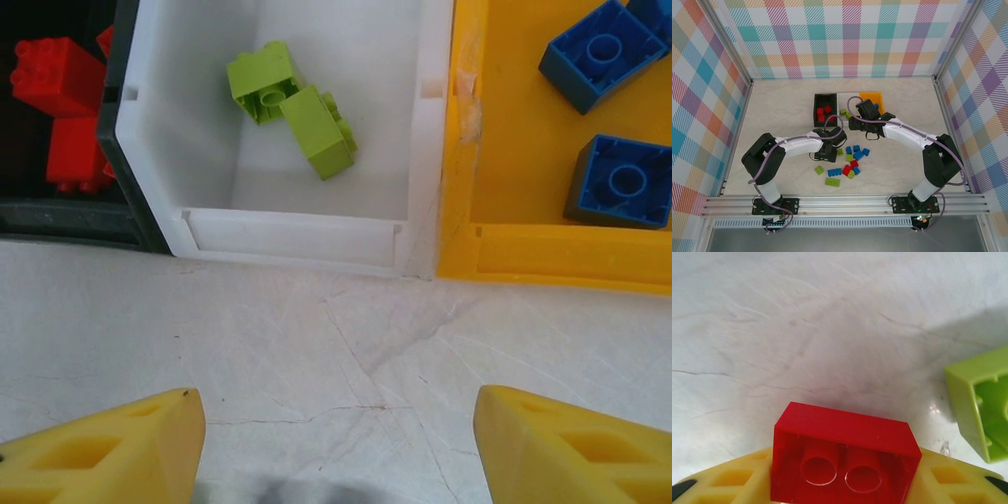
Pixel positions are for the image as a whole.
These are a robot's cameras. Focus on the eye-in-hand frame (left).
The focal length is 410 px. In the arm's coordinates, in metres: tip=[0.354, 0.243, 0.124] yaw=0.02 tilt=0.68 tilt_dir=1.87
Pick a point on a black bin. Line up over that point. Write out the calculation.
Black bin: at (64, 216)
Going straight down, the gripper lands at: (385, 368)
Error right in the picture ~ -0.153 m
Error up in the picture ~ 0.075 m
Picture right, in the arm's axes = (cos(yaw), sin(yaw)) = (cos(0.02), sin(0.02)) = (1.000, 0.020)
Picture up, in the arm's axes = (-sin(yaw), cos(yaw)) = (-0.020, 1.000)
Move = error right * picture right + error up * picture up = -0.153 * (1.000, 0.020) + 0.075 * (-0.020, 1.000) = (-0.154, 0.072) m
Target = tip + move = (0.354, 0.243) + (-0.154, 0.072) = (0.200, 0.315) m
Length of the move = sqrt((-0.154)**2 + 0.072**2) = 0.170 m
Lined up before the move (within 0.02 m)? 0.170 >= 0.02, so no
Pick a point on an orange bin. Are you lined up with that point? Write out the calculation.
Orange bin: at (567, 262)
Going straight down, the gripper lands at: (385, 368)
Error right in the picture ~ 0.071 m
Error up in the picture ~ 0.042 m
Picture right, in the arm's axes = (cos(yaw), sin(yaw)) = (cos(0.02), sin(0.02)) = (1.000, 0.020)
Picture up, in the arm's axes = (-sin(yaw), cos(yaw)) = (-0.020, 1.000)
Move = error right * picture right + error up * picture up = 0.071 * (1.000, 0.020) + 0.042 * (-0.020, 1.000) = (0.070, 0.043) m
Target = tip + move = (0.354, 0.243) + (0.070, 0.043) = (0.424, 0.286) m
Length of the move = sqrt(0.070**2 + 0.043**2) = 0.082 m
Lined up (within 0.02 m)? 0.082 >= 0.02, so no
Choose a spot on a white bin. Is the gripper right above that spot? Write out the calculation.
White bin: at (295, 236)
Going straight down, the gripper lands at: (385, 368)
Error right in the picture ~ -0.032 m
Error up in the picture ~ 0.057 m
Picture right, in the arm's axes = (cos(yaw), sin(yaw)) = (cos(0.02), sin(0.02)) = (1.000, 0.020)
Picture up, in the arm's axes = (-sin(yaw), cos(yaw)) = (-0.020, 1.000)
Move = error right * picture right + error up * picture up = -0.032 * (1.000, 0.020) + 0.057 * (-0.020, 1.000) = (-0.033, 0.056) m
Target = tip + move = (0.354, 0.243) + (-0.033, 0.056) = (0.321, 0.299) m
Length of the move = sqrt((-0.033)**2 + 0.056**2) = 0.065 m
Lined up (within 0.02 m)? 0.065 >= 0.02, so no
